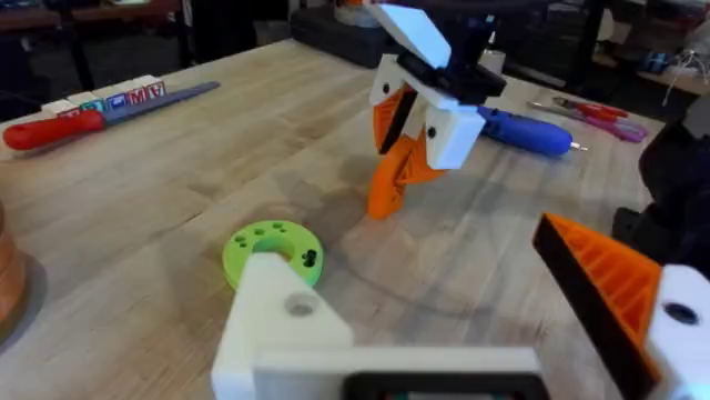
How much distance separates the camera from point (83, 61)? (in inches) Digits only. 28.6
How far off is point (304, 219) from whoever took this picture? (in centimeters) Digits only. 43.4
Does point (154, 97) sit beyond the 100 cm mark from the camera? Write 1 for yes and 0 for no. 0
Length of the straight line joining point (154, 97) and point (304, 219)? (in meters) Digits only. 0.332
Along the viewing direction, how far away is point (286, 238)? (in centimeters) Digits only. 38.2
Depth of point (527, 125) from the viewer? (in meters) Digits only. 0.598
